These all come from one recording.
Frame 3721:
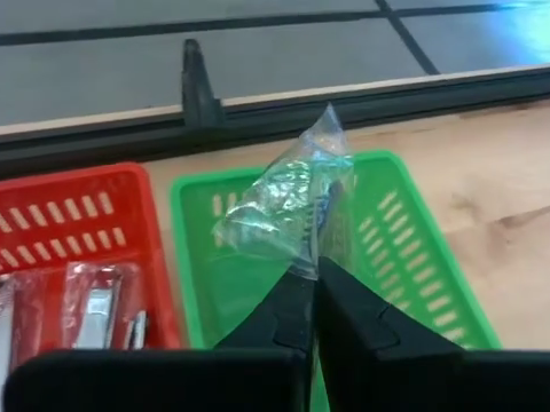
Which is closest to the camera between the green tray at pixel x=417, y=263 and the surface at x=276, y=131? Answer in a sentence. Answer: Pretty sure it's the green tray at pixel x=417, y=263.
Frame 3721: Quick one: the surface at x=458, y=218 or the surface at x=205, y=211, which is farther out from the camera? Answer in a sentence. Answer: The more distant is the surface at x=458, y=218.
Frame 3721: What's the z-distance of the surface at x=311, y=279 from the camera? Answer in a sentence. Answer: Its depth is about 3.5 inches.
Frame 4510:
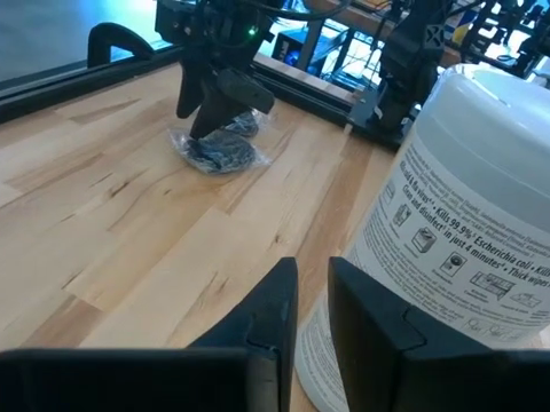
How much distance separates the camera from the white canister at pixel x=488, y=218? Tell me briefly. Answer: About 5.4 inches.
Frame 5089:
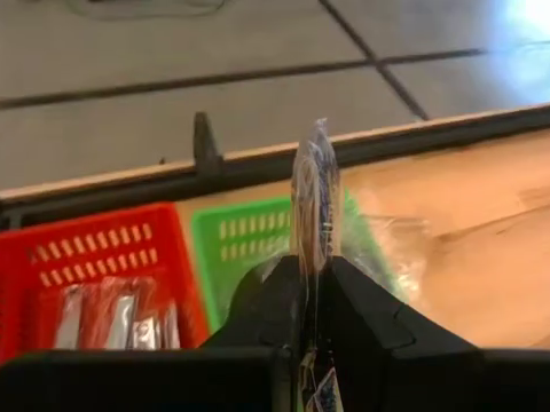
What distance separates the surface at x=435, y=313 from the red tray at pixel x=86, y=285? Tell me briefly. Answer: ~10.0 inches
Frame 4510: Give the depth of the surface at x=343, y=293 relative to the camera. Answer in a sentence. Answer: It's about 3.4 inches away.
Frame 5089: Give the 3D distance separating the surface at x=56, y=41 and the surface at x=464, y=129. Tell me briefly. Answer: About 89.9 inches, straight-line.
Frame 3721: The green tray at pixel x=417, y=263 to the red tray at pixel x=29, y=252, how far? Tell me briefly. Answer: Best guess: 7.3 inches.
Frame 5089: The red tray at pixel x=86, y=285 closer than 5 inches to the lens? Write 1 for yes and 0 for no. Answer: 0
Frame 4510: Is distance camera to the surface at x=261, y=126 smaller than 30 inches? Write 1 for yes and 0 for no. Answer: 1
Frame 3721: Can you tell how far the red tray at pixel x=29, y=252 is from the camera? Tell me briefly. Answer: About 7.0 inches from the camera.
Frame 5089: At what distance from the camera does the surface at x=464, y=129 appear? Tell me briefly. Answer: Depth: 15.7 inches.
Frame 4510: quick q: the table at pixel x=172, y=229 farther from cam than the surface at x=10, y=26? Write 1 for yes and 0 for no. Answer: 0
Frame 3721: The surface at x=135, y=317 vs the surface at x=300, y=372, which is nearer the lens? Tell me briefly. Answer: Looks like the surface at x=300, y=372.
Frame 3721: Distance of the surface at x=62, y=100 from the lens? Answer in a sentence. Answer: It's roughly 55.2 inches from the lens.
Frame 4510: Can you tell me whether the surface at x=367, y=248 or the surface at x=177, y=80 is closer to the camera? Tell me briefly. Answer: The surface at x=367, y=248, it seems.
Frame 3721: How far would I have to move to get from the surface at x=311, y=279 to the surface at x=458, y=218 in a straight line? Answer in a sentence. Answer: It comes to 7.5 inches.
